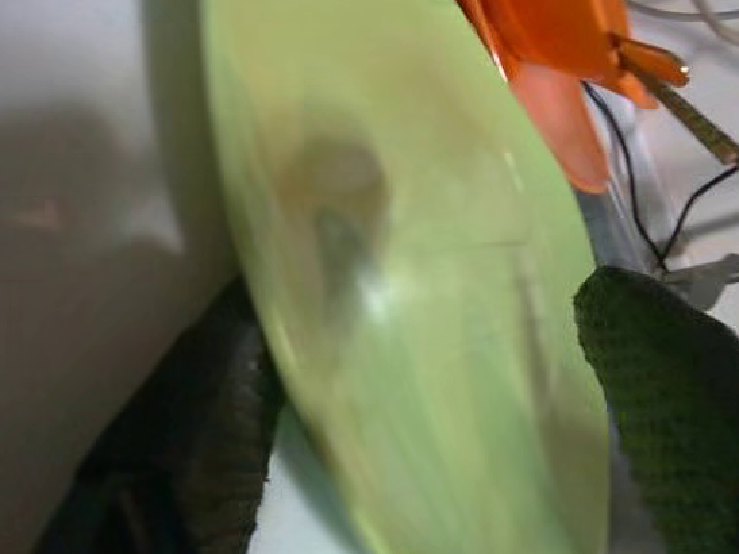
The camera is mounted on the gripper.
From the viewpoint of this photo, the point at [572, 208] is 24 cm away.
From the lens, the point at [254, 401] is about 7 cm away.
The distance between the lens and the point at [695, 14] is 43 cm.
